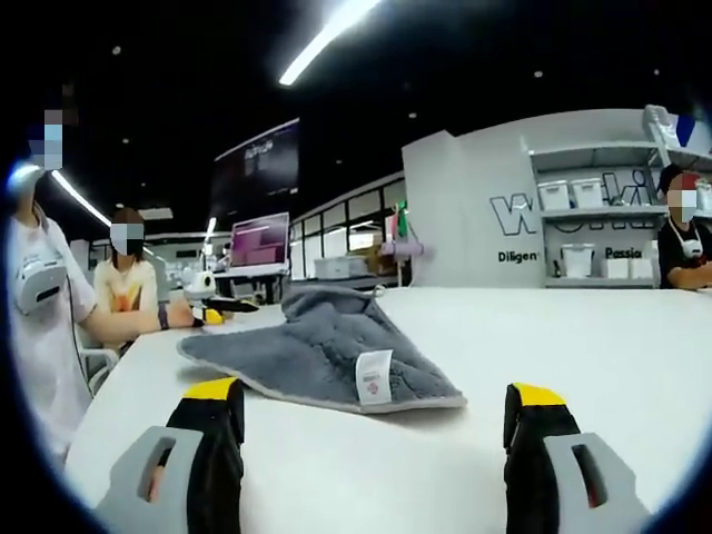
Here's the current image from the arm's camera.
- pixel (393,437)-to-pixel (253,243) depth gap (cm): 85.6
- pixel (550,169)-to-pixel (397,180) depth gap (cm): 233.3
- pixel (541,296)-to-pixel (228,168) depth gap (cm): 33.9
- line length pixel (541,296) to pixel (228,168) (cm): 143.4
- pixel (550,169) distance from pixel (397,180) (cm): 278.5
- pixel (500,297) z-depth (cm): 67.2
- straight-line distance pixel (253,243) to pixel (393,437) (cm): 105.9
